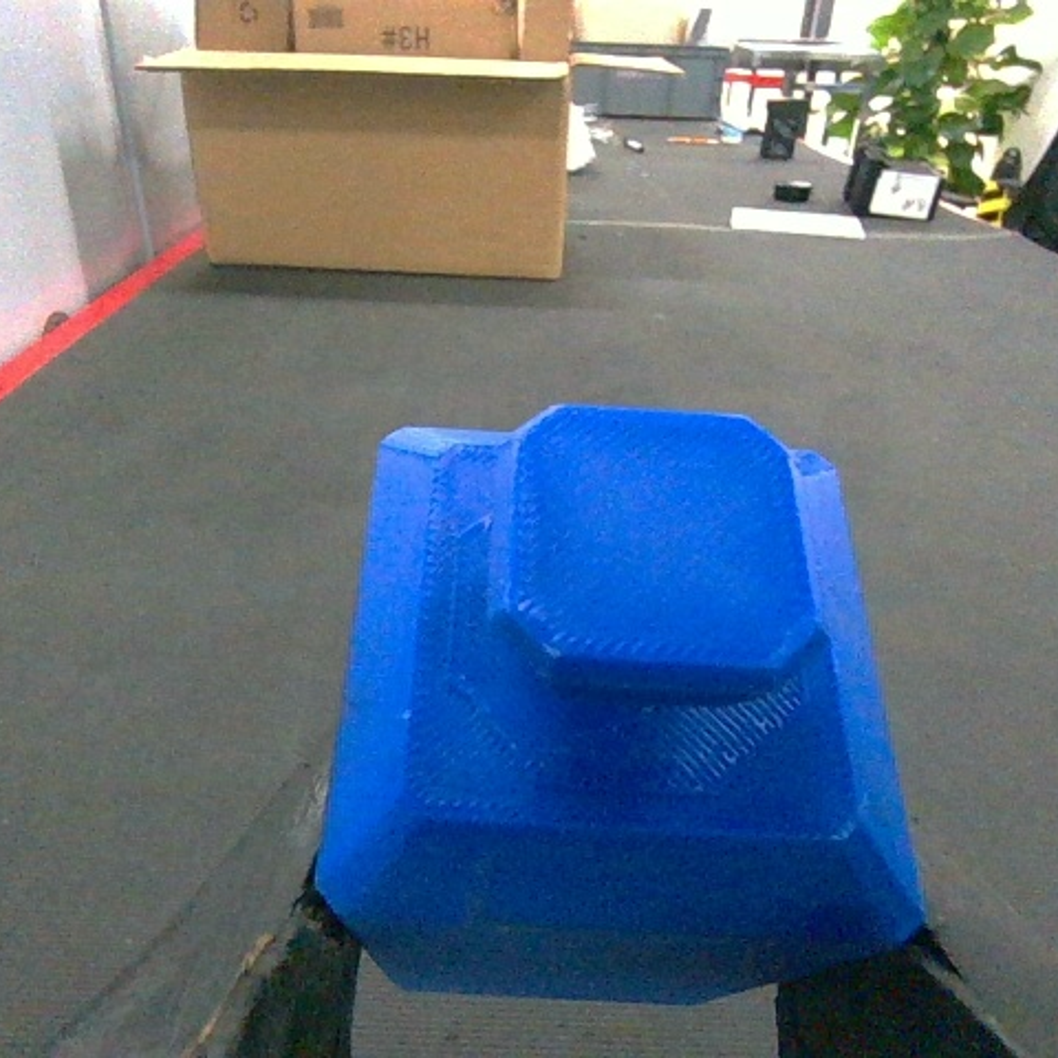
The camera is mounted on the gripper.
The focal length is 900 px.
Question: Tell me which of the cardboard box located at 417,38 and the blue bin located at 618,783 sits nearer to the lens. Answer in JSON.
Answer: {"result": "blue bin"}

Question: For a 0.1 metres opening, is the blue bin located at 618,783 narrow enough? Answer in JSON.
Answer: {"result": true}

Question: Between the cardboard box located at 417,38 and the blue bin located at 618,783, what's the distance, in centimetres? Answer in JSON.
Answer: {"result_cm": 113.1}

